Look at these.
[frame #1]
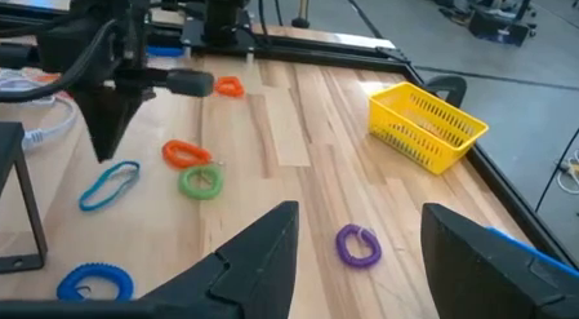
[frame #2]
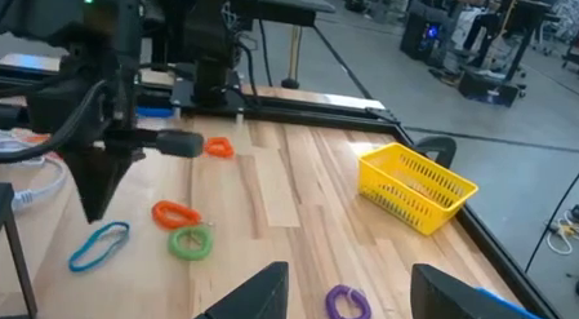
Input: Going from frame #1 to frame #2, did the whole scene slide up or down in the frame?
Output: down
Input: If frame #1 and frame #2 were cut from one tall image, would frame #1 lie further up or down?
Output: down
